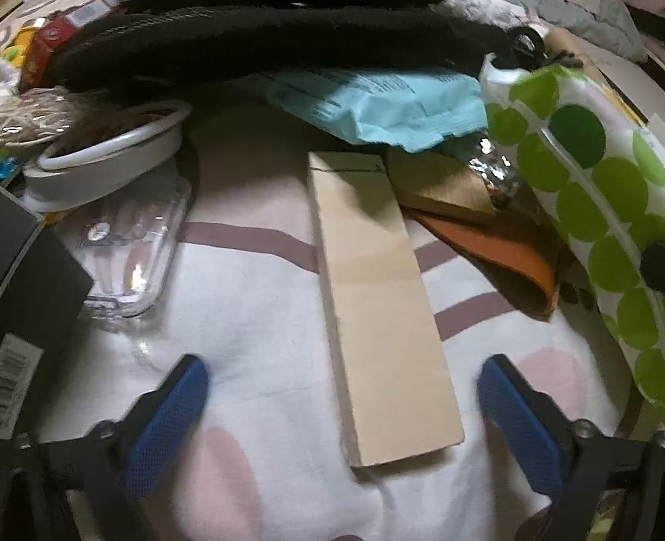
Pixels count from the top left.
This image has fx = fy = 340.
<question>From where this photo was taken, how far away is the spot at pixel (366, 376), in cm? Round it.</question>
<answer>The camera is separated from the spot at pixel (366, 376) by 9cm.</answer>
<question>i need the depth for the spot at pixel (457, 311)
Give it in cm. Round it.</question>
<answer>The spot at pixel (457, 311) has a depth from the camera of 13cm.</answer>
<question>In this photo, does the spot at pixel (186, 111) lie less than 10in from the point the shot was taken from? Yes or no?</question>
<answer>Yes.</answer>
